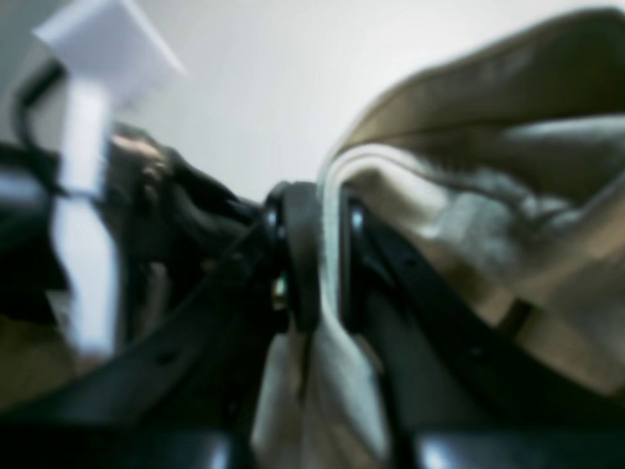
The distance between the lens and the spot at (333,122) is 23.0 centimeters.
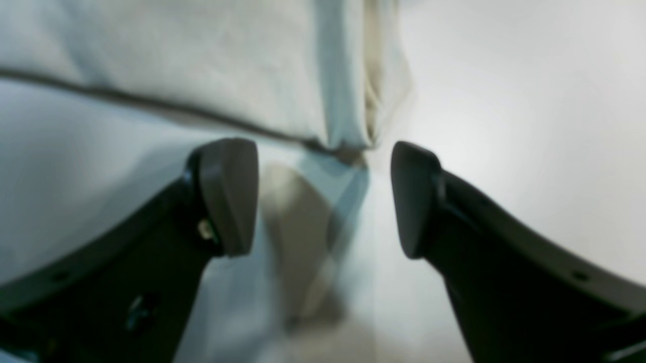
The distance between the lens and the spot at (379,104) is 12.3 centimeters.
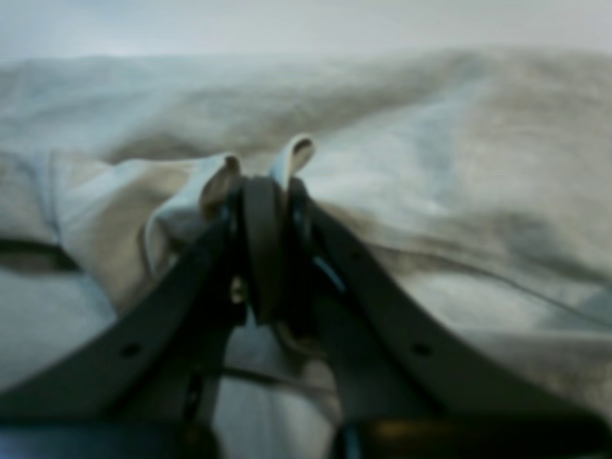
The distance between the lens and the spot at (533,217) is 12.4 centimeters.
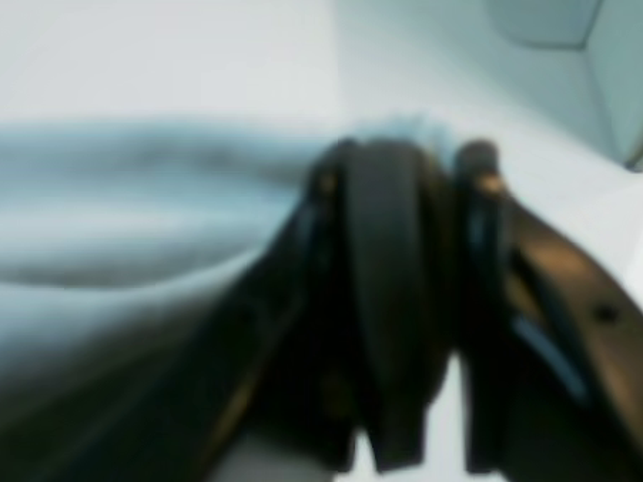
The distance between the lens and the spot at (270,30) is 47.9 centimeters.
